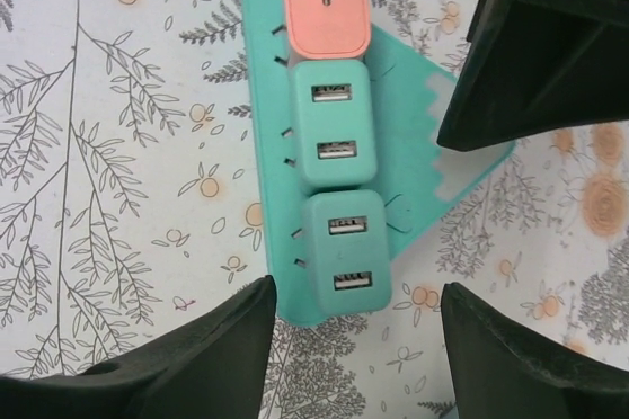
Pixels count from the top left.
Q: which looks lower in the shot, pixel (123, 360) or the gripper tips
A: pixel (123, 360)
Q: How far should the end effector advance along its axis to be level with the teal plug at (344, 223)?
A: approx. 0.8 inches
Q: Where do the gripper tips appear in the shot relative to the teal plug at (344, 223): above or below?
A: below
